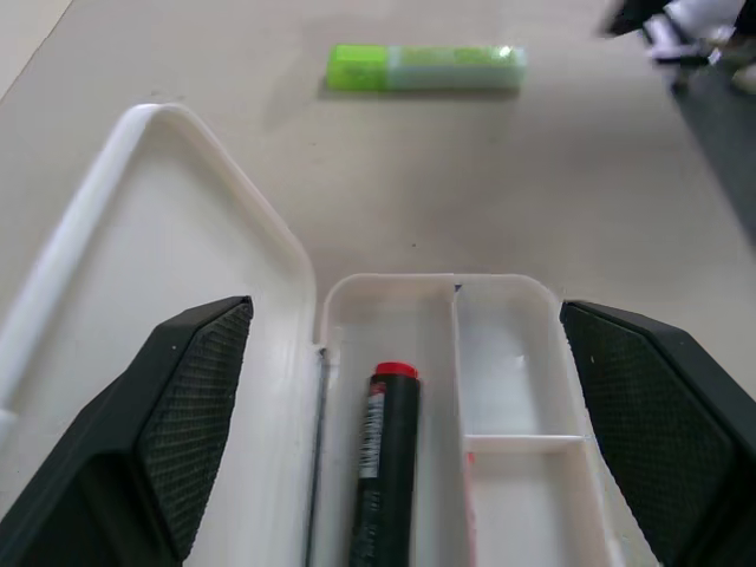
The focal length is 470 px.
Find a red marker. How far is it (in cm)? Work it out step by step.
Pixel: (386, 467)
Edges: (359, 465), (415, 469)
Size in the image = √((415 - 359)² + (469 - 465)²) = 56 px
Physical size ≈ 1.9 cm
Distance from the camera = focal length × physical size / size in the image = 470 × 1.9 / 56 = 15.9 cm
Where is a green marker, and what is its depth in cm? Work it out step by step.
Pixel: (424, 67)
Edges: (326, 68), (523, 71)
Size in the image = √((523 - 326)² + (71 - 68)²) = 197 px
Physical size ≈ 11.6 cm
Distance from the camera = focal length × physical size / size in the image = 470 × 11.6 / 197 = 27.7 cm
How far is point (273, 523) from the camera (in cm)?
15.3
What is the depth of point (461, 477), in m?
0.154
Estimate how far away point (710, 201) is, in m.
0.218
